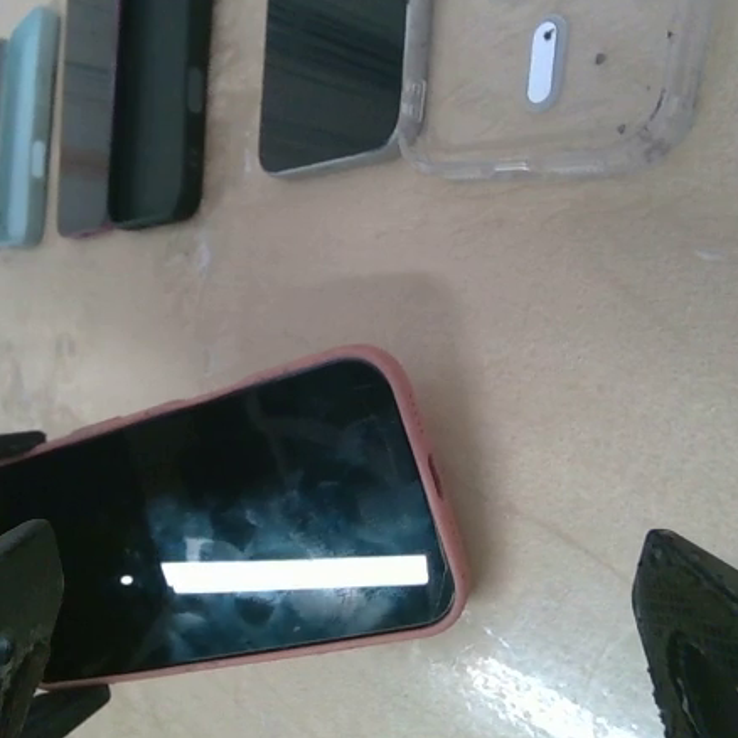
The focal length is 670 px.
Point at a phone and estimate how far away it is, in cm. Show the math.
Location: (263, 518)
Edges: (175, 404), (255, 659)
Size in the image = sqrt((255 - 175)^2 + (659 - 404)^2) = 267 px
Real size ≈ 7.1 cm
Depth = focal length * real size / size in the image = 670 * 7.1 / 267 = 17.8 cm
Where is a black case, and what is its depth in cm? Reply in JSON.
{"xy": [165, 29], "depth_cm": 29.7}
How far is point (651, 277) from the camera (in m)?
0.141
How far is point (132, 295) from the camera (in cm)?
31.7
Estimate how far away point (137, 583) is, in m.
0.182
